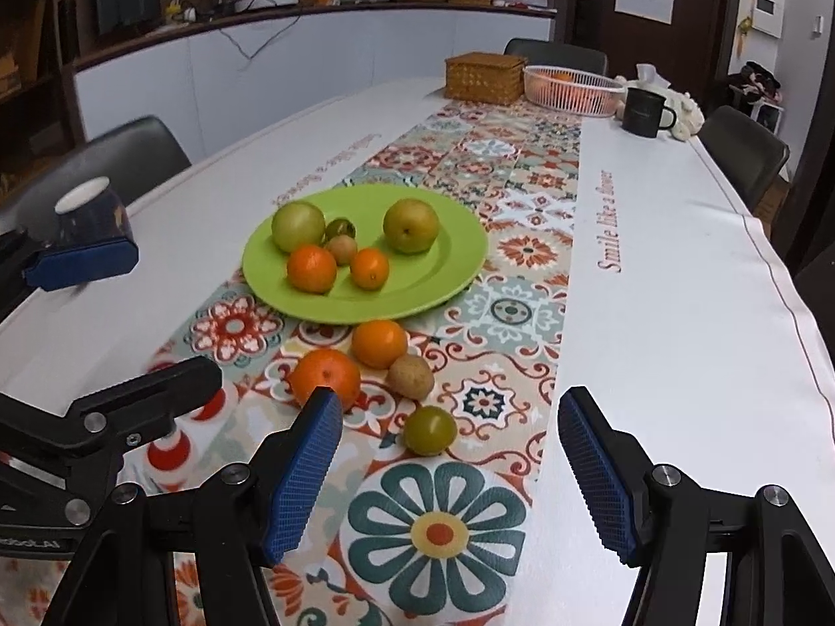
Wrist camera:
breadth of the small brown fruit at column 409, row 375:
28 mm
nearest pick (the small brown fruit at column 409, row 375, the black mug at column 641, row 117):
the small brown fruit
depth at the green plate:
332 mm
